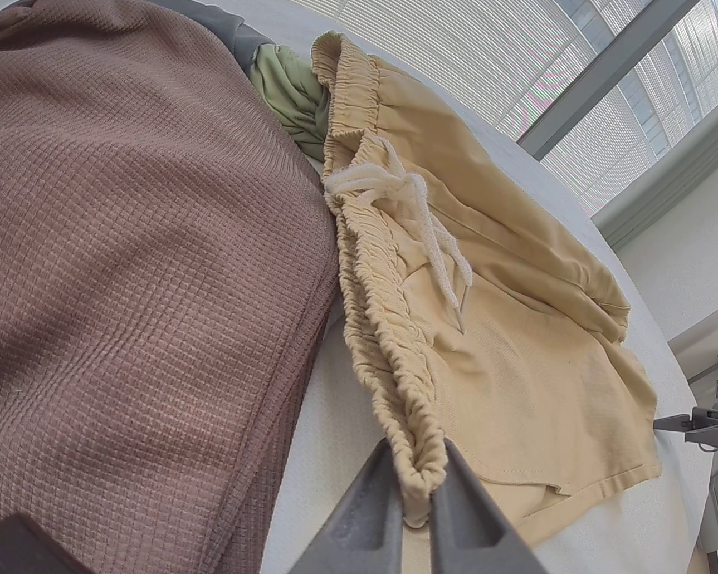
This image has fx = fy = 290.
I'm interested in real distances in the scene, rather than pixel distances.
how far the spot at (192, 63) from the spot at (543, 498) -> 315 mm
Order the spot at (192, 63) and the spot at (194, 112) by distance to the camera: which is closest? -> The spot at (194, 112)
Quick one: the spot at (218, 511) or the spot at (543, 498), which is farther out from the camera? -> The spot at (543, 498)
Estimate how far from the lens the spot at (639, 217) is. -> 1317 mm
What distance separates the spot at (176, 295) from the camera? -> 80 mm
